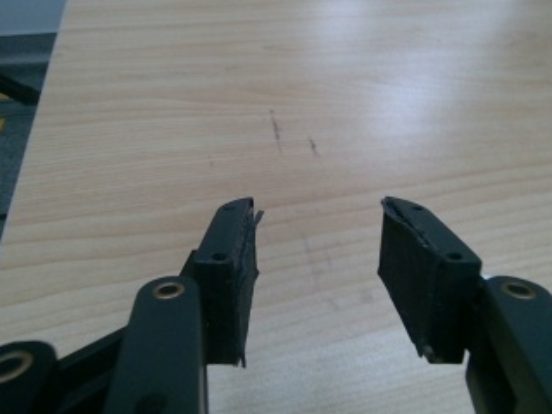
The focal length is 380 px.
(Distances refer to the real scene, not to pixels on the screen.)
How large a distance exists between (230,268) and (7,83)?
4.461 ft

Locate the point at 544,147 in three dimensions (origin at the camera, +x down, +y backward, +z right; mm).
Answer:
(-39, -243, 177)

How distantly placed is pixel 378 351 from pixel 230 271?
11.1 centimetres

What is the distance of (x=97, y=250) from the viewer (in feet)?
0.600

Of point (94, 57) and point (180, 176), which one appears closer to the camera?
point (180, 176)

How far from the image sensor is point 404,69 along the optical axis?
29.2cm

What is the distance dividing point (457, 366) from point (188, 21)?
32.0 cm

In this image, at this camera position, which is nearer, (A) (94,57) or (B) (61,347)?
(B) (61,347)

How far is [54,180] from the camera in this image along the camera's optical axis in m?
0.209

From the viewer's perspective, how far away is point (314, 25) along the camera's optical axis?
32.8cm

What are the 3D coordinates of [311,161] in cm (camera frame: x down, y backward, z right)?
(-2.8, -22.6, 2.1)

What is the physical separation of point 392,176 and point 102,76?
214mm

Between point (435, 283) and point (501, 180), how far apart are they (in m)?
0.183

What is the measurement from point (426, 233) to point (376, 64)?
247mm

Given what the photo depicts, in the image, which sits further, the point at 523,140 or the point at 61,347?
the point at 523,140

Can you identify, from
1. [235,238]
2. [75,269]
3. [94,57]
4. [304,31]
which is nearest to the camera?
[235,238]

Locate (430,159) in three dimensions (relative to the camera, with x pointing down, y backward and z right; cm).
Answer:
(-2.9, -23.1, 9.6)

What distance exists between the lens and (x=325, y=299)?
0.563ft

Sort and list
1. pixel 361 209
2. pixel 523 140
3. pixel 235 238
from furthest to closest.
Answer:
pixel 523 140
pixel 361 209
pixel 235 238

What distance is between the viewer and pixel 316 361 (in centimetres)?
15.5

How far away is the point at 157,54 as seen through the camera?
11.43 inches

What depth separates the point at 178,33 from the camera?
31.0 centimetres

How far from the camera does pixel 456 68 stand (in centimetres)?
29.6
